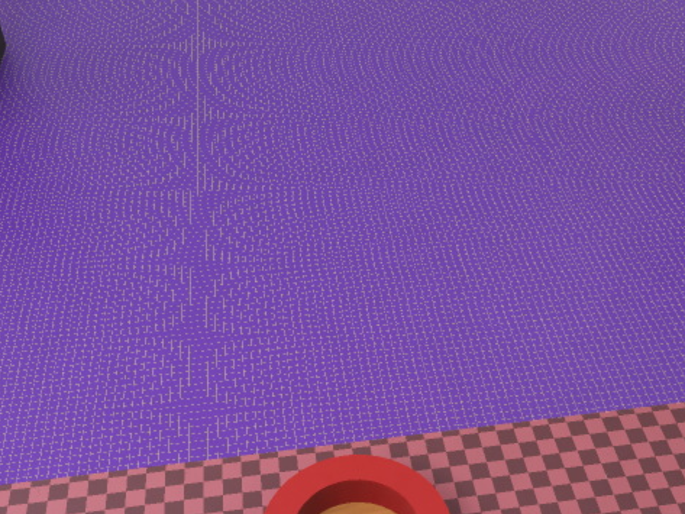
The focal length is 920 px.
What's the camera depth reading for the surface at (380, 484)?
0.56 metres
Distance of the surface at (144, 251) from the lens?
1.80 metres
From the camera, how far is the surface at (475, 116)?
2.14 metres
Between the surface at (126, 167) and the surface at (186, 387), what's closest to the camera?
The surface at (186, 387)
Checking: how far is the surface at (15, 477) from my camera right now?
1.40 metres
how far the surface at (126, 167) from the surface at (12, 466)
0.80 metres
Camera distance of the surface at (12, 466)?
1.41 metres
